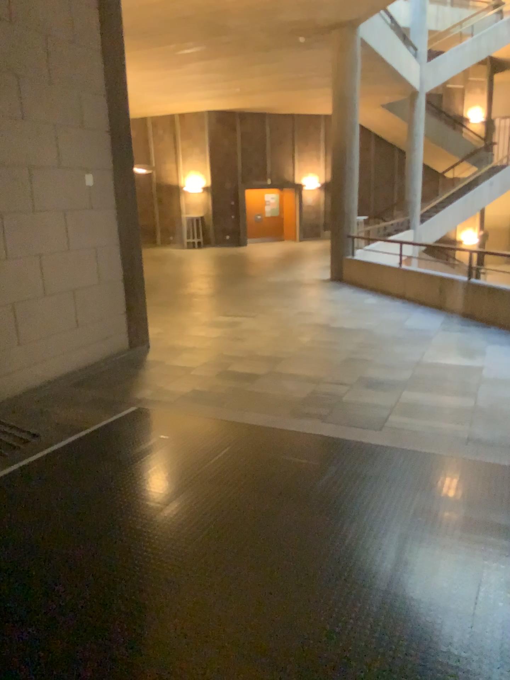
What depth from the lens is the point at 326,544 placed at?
266 cm

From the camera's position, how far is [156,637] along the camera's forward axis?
2.06m

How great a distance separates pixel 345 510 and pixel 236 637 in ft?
3.58

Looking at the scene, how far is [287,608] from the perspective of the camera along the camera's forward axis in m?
2.21

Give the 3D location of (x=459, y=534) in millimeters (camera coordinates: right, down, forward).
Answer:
(1023, 1002, 2762)

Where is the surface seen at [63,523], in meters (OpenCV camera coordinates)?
(-0.98, 0.99, 2.87)

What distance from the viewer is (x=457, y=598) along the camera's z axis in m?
2.28

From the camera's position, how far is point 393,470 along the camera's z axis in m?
3.48

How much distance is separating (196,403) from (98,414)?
0.82 m

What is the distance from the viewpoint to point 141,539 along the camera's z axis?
272cm

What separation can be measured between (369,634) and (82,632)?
3.52 feet

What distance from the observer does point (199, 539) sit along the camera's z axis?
2709 millimetres

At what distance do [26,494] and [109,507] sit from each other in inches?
22.1

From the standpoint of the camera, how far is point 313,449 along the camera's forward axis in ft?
12.6

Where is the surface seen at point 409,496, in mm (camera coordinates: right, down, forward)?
(876, 927, 3135)

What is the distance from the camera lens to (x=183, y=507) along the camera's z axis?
3033mm
